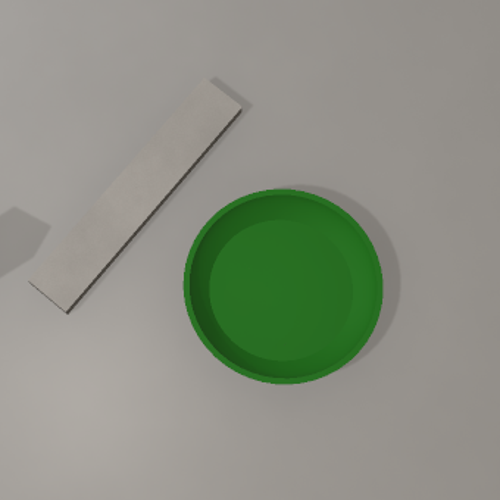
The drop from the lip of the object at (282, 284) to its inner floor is 1.3 cm.
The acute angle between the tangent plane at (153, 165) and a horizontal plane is 0 degrees.
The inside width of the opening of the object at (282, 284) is 10.6 cm.
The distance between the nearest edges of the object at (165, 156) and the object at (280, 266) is 3.1 cm.
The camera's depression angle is 77 degrees.
